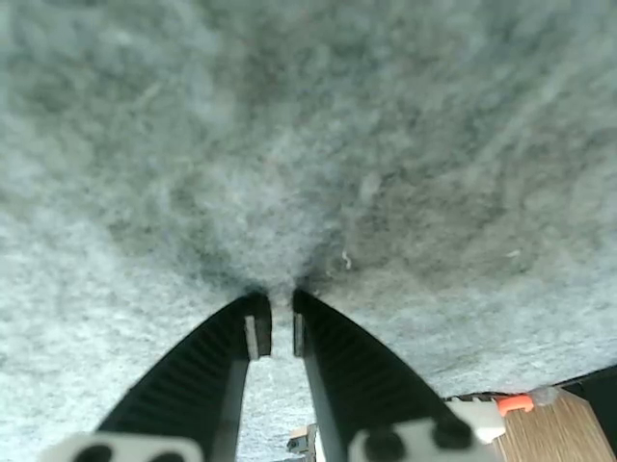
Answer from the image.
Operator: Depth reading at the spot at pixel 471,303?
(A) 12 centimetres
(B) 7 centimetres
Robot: (A)
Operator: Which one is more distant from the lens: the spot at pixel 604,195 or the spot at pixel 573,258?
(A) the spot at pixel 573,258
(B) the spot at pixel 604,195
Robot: (A)
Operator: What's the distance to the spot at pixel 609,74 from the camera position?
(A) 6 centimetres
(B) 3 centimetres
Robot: (A)
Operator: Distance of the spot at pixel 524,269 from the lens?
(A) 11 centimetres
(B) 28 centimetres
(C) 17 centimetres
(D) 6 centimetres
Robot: (A)
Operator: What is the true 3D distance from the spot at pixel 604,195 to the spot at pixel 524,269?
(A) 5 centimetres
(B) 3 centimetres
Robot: (B)
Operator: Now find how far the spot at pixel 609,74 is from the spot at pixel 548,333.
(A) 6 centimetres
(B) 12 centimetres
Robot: (B)
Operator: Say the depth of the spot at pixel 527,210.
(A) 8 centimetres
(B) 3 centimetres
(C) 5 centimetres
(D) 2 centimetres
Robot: (A)
